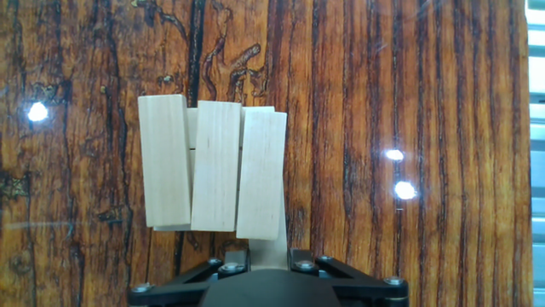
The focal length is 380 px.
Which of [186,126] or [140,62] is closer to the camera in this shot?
[186,126]

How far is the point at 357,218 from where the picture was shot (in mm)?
319

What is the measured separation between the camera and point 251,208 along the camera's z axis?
226 millimetres

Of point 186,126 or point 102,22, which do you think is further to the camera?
point 102,22

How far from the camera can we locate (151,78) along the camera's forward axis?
31.0cm

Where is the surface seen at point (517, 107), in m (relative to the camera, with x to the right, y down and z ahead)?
(0.205, -0.036, 0.327)

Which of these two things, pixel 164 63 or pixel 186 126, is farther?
pixel 164 63

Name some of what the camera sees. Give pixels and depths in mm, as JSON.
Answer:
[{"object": "Jenga", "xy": [213, 166], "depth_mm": 224}, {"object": "dark wooden board", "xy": [409, 101], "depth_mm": 322}]

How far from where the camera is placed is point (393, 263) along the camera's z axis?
32.1cm

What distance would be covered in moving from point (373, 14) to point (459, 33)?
0.245 ft

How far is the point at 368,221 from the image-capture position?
12.59 inches

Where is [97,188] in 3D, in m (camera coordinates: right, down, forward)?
(-0.141, 0.031, 0.308)

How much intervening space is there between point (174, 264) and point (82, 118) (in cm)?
13.8

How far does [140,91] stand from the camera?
310 mm

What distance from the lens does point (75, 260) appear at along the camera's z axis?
1.006 feet

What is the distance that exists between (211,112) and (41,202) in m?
0.180

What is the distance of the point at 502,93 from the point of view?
12.85 inches

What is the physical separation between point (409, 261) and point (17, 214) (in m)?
0.318
